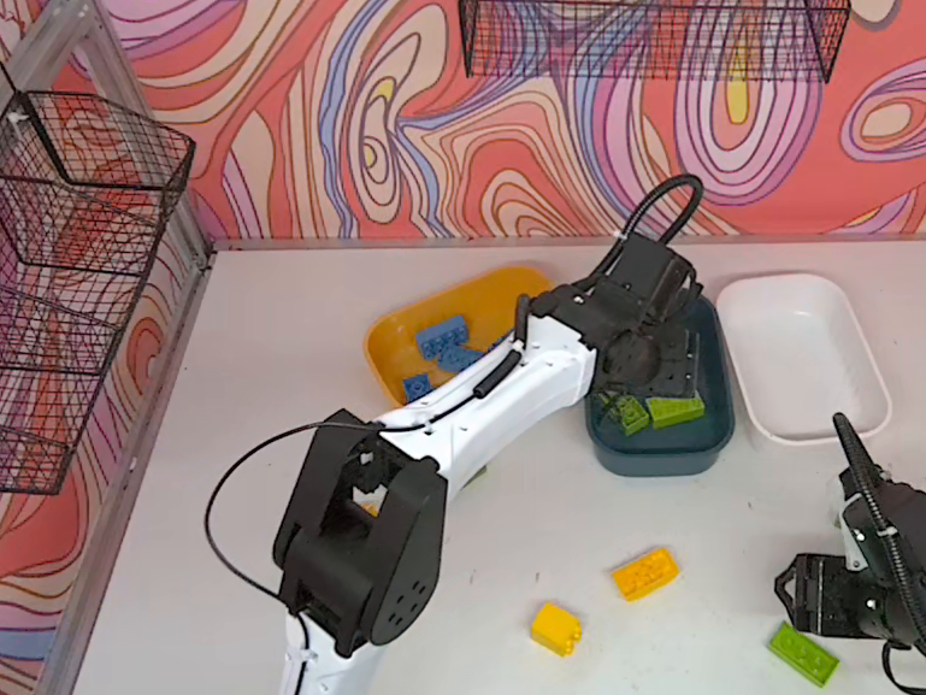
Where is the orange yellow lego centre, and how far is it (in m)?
(636, 579), 0.916 m
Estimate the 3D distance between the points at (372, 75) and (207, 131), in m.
0.24
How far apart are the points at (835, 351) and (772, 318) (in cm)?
8.8
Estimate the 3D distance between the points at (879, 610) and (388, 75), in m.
0.82
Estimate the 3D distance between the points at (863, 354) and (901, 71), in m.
0.36
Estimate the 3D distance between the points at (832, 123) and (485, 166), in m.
0.46
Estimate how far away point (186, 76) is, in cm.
107.8
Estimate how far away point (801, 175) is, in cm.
121.7
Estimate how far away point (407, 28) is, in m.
1.04
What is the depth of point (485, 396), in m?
0.59
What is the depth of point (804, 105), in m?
1.14
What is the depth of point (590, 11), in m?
1.04
